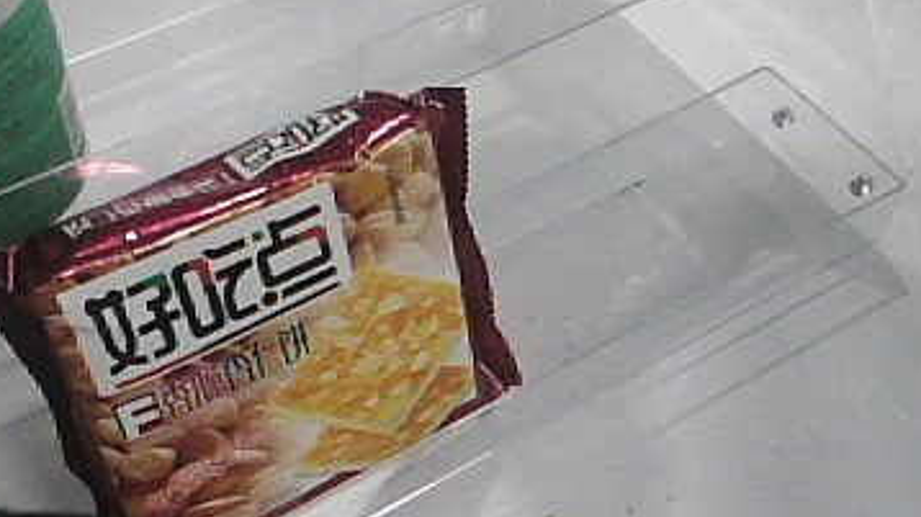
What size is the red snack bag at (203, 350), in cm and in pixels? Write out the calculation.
Physical size ≈ 13.2 cm
Edges: (60, 426), (463, 214)
Apparent size = √((463 − 60)² + (426 − 214)²) = 455 px
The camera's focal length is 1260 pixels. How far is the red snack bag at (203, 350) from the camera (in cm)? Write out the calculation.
Distance = focal length × physical size ÷ apparent size = 1260 × 13.2 ÷ 455 = 36.6 cm
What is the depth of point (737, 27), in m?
0.573
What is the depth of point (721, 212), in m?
0.506
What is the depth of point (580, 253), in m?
0.493
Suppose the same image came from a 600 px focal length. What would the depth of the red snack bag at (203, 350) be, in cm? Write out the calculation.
Distance = focal length × physical size ÷ apparent size = 600 × 13.2 ÷ 455 = 17.4 cm
